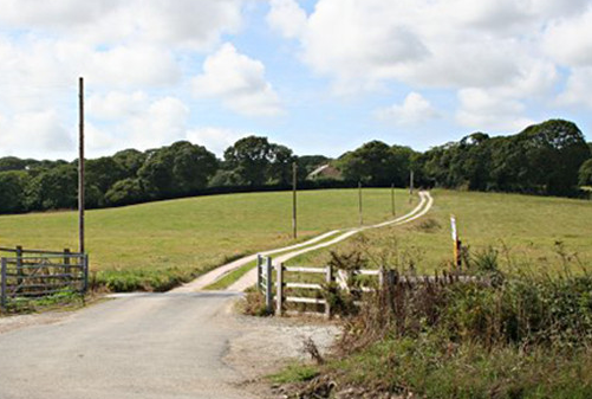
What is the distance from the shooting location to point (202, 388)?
10.2 meters

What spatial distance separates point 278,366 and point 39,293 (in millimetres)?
13986

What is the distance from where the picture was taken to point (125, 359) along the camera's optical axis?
40.7 feet

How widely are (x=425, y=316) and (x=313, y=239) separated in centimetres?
4865

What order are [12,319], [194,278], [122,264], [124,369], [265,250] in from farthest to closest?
1. [265,250]
2. [122,264]
3. [194,278]
4. [12,319]
5. [124,369]

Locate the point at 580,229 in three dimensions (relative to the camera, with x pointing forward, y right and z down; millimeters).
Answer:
(76413, 29378, 3052)

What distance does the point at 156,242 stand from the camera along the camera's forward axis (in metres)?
63.7

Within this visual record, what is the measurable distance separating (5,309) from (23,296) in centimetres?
359

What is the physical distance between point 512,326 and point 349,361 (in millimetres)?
2449

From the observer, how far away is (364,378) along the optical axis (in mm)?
9689

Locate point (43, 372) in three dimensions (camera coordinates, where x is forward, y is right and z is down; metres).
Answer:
(11.14, -3.90, 2.66)

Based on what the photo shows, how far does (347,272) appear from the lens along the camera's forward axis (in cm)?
1654

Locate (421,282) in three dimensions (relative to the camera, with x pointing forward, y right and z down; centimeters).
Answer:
(1248, 212, 141)

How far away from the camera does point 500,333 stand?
1074 cm

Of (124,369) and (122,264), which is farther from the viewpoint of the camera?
(122,264)

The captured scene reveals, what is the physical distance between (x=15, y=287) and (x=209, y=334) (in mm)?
8792

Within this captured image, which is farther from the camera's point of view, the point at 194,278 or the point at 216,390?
the point at 194,278

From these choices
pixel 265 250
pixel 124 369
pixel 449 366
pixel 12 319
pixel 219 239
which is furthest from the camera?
pixel 219 239

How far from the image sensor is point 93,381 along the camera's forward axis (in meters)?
10.5

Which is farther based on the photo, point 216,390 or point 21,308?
point 21,308

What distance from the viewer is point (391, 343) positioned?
1109 centimetres

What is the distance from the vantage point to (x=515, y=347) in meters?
10.4

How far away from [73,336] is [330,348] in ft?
19.4
